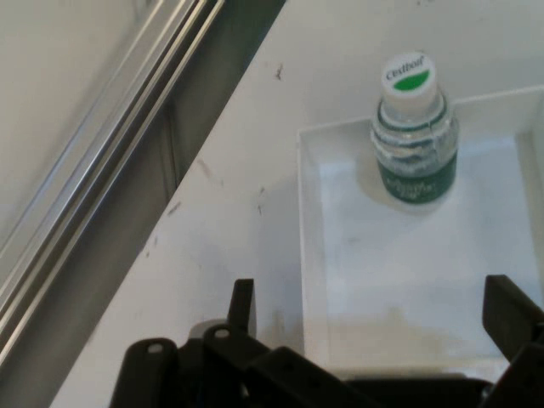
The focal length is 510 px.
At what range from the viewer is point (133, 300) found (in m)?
0.530

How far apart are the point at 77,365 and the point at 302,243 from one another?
28.0 cm

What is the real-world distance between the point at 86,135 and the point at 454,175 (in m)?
0.432

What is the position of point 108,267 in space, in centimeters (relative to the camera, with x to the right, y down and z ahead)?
(-26.8, 10.4, 84.4)

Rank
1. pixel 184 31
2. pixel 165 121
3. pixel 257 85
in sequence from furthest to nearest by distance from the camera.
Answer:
1. pixel 165 121
2. pixel 184 31
3. pixel 257 85

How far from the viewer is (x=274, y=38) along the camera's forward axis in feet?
1.887

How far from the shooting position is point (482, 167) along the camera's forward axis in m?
0.458

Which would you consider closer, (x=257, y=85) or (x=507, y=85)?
(x=507, y=85)

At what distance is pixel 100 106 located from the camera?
640mm

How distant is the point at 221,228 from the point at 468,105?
258 mm

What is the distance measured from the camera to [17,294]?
1.966 ft

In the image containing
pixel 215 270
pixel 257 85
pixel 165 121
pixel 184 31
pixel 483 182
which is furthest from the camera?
pixel 165 121

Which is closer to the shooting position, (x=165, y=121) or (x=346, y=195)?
(x=346, y=195)

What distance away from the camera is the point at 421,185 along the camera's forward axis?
40.5 cm

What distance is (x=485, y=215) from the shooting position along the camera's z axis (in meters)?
0.445

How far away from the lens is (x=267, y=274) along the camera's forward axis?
19.40 inches

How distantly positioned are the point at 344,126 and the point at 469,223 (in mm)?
138

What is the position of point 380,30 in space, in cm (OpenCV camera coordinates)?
(11.2, -18.0, 53.6)

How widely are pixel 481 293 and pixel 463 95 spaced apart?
18.5cm

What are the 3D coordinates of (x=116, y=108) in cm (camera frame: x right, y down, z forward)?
(-19.1, -11.6, 63.1)

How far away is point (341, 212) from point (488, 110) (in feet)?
0.501

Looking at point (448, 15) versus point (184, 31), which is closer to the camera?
point (448, 15)

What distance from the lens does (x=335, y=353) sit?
449mm
